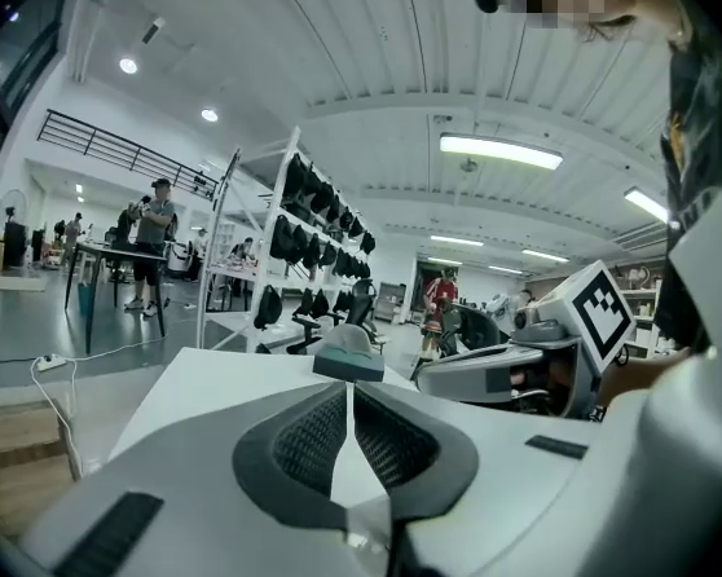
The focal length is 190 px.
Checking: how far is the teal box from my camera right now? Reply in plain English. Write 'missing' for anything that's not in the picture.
The estimated depth of the teal box from the camera is 72 cm.

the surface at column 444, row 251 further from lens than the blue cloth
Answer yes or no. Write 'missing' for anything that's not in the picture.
missing

